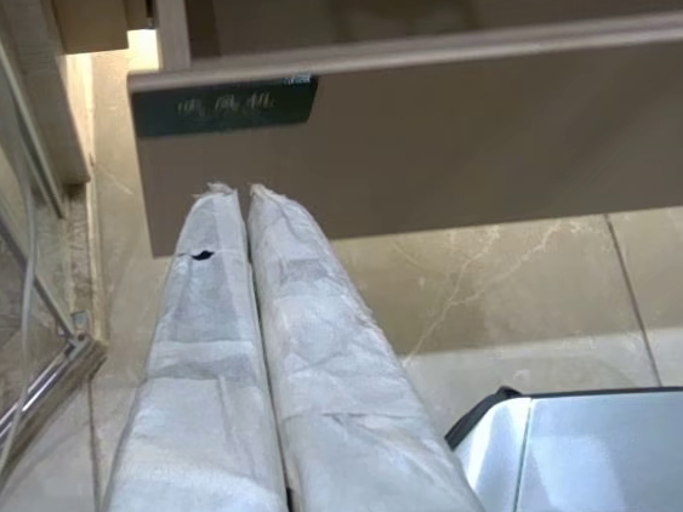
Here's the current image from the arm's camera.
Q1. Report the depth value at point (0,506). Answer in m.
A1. 0.659 m.

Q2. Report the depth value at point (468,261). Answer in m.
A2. 0.839 m.

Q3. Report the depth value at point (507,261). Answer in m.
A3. 0.847 m.

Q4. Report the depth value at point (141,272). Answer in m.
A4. 0.767 m.

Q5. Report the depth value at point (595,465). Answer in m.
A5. 0.550 m.

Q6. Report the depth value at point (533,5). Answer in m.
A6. 0.644 m.

